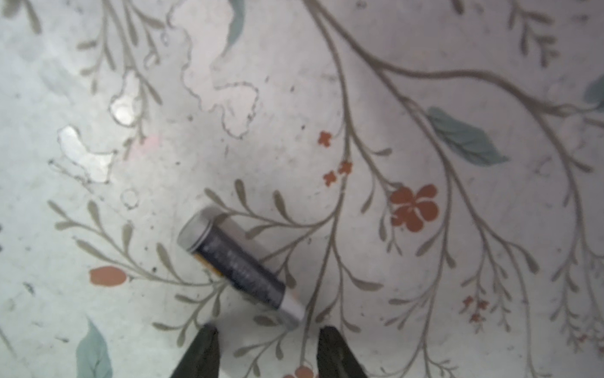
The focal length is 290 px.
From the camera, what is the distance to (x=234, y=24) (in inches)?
2.45

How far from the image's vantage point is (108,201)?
0.235ft

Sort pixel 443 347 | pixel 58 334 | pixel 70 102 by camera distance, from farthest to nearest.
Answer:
1. pixel 443 347
2. pixel 58 334
3. pixel 70 102

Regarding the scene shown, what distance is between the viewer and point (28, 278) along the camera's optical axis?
2.98 inches

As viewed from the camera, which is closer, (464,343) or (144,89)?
(144,89)

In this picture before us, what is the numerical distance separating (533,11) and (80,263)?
0.436 feet

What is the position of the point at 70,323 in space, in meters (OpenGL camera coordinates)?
(-0.072, -0.039, -0.083)

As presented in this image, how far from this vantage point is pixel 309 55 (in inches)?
2.68

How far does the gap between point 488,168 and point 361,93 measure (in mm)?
44

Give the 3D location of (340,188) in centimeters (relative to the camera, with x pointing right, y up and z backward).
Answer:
(1.0, 0.0, -8.3)

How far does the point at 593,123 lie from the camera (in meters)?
0.09

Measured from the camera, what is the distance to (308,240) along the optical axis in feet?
0.28

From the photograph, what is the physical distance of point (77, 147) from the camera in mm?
65

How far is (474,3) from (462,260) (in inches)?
2.72

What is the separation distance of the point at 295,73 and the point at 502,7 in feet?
0.17

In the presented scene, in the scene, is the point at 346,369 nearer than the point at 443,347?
Yes

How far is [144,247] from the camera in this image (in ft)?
0.26

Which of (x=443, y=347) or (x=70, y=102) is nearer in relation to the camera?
(x=70, y=102)

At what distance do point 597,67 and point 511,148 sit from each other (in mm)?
26

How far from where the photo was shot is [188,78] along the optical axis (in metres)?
0.07

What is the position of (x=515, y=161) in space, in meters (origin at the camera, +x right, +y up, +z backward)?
(0.059, 0.008, -0.089)

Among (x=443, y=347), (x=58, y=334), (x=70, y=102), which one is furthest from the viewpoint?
(x=443, y=347)

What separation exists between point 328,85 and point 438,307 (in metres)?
0.08
